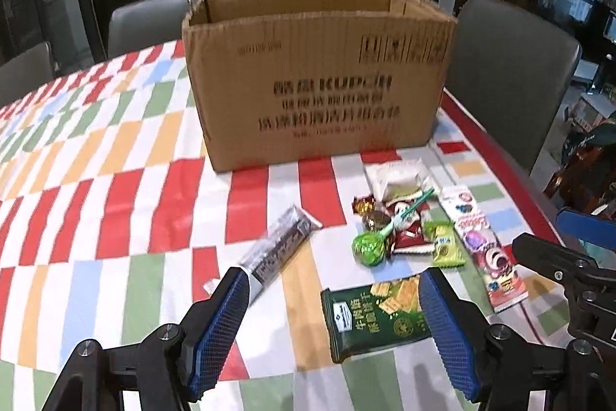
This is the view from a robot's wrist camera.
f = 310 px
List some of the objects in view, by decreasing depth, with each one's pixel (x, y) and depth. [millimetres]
- white snack packet: [389, 182]; 262 mm
- brown wrapped candy: [361, 206]; 256 mm
- brown wrapped candy: [375, 220]; 241 mm
- red candy packet: [409, 238]; 233 mm
- green snack packet: [447, 252]; 229 mm
- green lollipop: [368, 247]; 218 mm
- silver snack wrapper: [266, 257]; 216 mm
- green snack packet: [360, 320]; 190 mm

